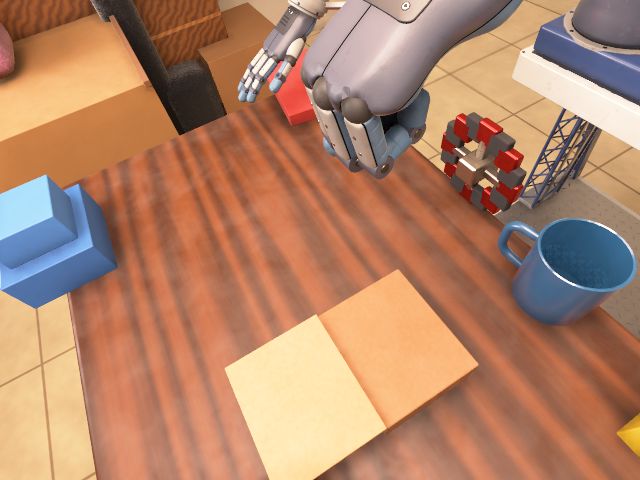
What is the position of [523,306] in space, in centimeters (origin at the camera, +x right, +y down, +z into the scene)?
(23.5, 7.7, 42.0)

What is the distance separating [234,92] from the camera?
1.847 m

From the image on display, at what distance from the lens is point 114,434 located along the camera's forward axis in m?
0.404

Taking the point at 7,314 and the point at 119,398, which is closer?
the point at 119,398

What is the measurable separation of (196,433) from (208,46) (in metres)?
1.840

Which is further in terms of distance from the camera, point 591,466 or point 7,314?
point 7,314

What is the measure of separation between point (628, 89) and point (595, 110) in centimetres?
4.2

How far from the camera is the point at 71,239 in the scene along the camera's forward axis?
0.490m

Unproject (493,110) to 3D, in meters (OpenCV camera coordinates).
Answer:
(0.855, -0.638, 1.791)

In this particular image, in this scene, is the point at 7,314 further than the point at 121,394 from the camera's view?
Yes

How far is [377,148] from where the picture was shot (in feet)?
0.529

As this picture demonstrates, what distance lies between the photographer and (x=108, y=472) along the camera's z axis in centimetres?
38.3

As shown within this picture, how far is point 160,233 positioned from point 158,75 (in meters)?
1.375

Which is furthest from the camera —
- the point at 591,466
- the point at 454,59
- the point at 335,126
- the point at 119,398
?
the point at 454,59

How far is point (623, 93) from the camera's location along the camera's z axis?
50.9 cm

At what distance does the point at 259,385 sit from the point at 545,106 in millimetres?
1983

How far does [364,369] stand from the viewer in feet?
1.194

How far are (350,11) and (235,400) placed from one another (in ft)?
1.294

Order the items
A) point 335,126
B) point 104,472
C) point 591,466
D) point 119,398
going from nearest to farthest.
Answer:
point 335,126, point 591,466, point 104,472, point 119,398

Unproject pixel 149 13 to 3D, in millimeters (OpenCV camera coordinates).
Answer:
(-736, -978, 1569)

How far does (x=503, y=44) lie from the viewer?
6.889 feet

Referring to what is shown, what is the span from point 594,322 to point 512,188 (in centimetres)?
17.7

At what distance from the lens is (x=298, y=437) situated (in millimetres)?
330
